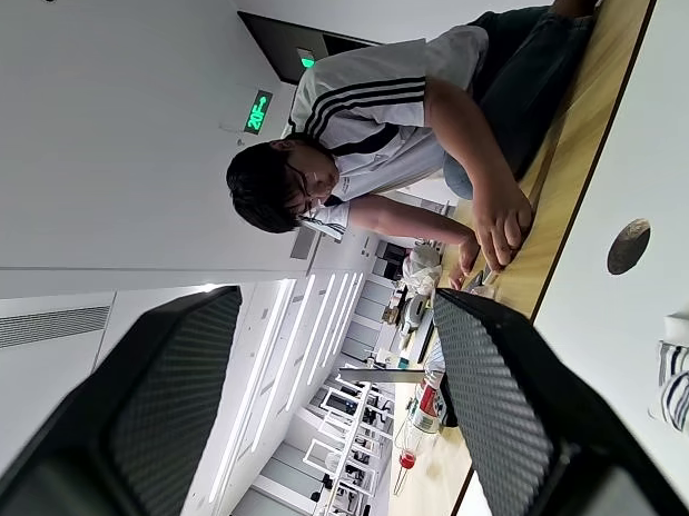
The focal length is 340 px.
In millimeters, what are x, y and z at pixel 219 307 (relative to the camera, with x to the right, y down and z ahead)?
(-31, 12, 83)

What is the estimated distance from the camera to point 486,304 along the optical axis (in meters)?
0.078

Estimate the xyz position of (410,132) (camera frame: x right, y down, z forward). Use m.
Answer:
(0.164, -0.312, 0.867)

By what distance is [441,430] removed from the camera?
61.3cm

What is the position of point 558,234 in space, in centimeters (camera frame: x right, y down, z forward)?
(27.9, -3.1, 44.6)

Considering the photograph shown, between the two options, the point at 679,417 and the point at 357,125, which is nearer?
the point at 679,417

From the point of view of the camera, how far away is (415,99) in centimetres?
75.4

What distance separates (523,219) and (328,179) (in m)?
0.459

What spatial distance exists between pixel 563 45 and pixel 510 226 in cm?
37.7

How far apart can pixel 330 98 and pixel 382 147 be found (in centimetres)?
16.9

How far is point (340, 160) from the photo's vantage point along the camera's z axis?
90.3 centimetres

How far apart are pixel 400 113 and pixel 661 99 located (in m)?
0.522

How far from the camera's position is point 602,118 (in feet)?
1.448

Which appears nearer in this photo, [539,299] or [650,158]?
[650,158]

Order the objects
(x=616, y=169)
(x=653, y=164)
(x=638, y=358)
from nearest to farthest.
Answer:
(x=638, y=358)
(x=653, y=164)
(x=616, y=169)

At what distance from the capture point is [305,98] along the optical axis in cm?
83.8

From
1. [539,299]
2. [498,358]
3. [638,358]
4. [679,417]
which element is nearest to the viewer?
[498,358]

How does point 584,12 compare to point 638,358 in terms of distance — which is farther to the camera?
point 584,12

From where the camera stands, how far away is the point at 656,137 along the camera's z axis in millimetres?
311

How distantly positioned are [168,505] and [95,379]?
0.028 meters

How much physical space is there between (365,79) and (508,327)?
81.0 centimetres

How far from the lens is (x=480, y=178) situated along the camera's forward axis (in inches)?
25.37

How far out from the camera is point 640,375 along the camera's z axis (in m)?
0.223
